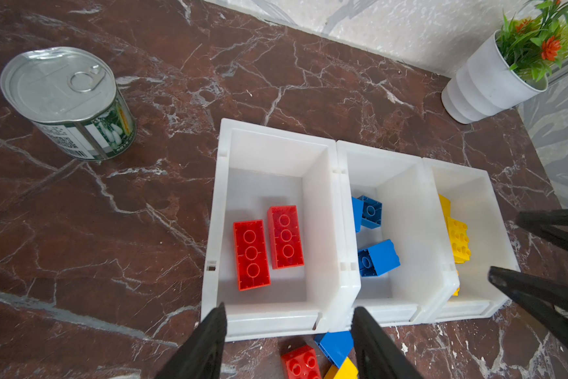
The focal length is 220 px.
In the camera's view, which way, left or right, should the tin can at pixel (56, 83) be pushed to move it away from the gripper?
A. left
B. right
A. left
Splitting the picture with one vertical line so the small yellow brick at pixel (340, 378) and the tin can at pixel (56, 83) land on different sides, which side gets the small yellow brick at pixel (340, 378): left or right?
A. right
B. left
A. right
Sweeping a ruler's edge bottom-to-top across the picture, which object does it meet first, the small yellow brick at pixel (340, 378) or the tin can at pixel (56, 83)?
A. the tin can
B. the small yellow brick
B. the small yellow brick
